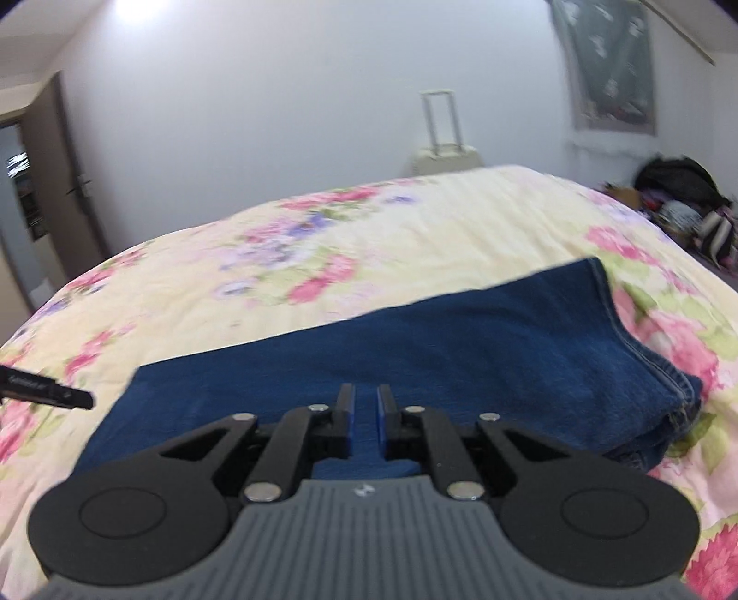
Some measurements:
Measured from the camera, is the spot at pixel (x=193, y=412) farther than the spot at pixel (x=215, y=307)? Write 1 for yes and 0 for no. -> 0
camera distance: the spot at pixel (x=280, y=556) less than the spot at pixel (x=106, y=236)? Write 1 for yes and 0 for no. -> 1
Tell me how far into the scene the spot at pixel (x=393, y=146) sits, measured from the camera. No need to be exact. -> About 1855 mm.
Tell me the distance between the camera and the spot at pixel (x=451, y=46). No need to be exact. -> About 1515 mm.
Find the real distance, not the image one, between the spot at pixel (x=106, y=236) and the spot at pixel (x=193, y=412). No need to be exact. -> About 2782 mm.
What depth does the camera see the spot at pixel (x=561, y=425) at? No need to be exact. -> About 184 mm.
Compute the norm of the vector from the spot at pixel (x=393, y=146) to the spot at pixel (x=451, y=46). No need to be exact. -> About 731 mm.
